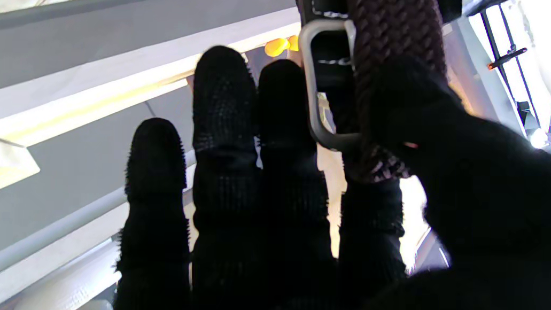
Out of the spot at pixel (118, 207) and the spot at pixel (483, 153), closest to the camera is the spot at pixel (483, 153).
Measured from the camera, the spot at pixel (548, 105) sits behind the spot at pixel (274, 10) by 139 centimeters.
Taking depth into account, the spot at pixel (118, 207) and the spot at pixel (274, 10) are 43 centimeters apart.
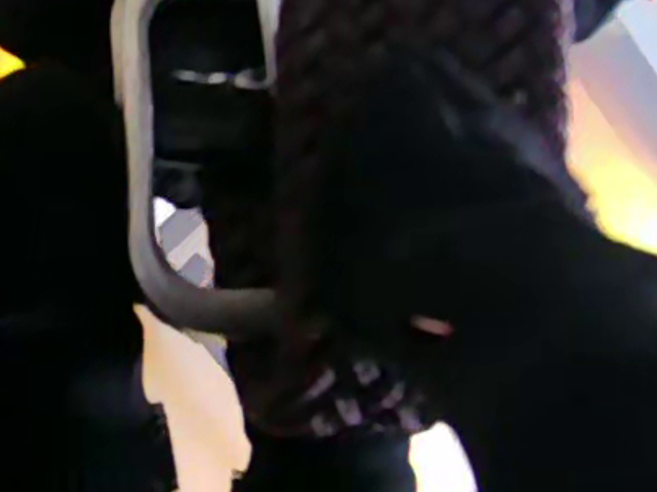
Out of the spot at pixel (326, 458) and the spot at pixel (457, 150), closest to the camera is the spot at pixel (457, 150).
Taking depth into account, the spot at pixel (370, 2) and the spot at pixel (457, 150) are 3 centimeters apart.
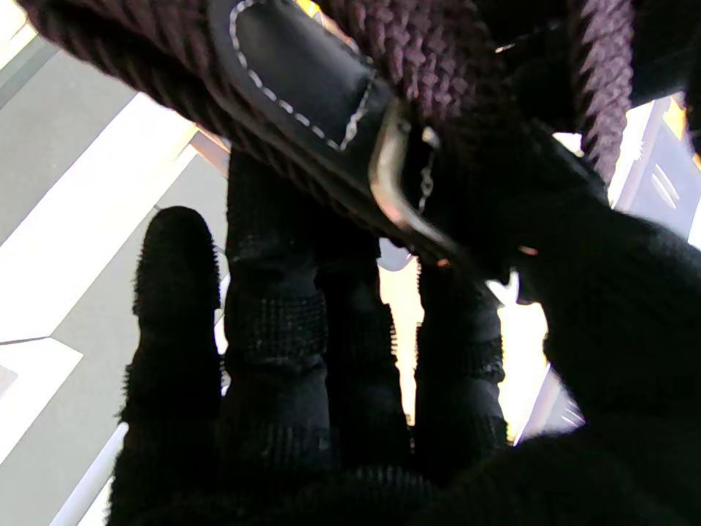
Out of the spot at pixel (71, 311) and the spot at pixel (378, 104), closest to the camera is the spot at pixel (378, 104).
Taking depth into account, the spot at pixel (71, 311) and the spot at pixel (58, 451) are 11 centimeters apart.
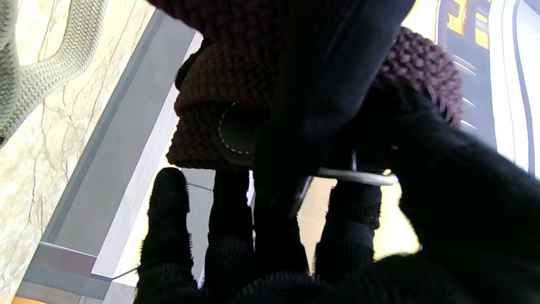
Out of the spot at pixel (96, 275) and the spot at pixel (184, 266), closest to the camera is the spot at pixel (184, 266).
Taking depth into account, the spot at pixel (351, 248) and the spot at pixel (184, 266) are 8 centimeters apart.
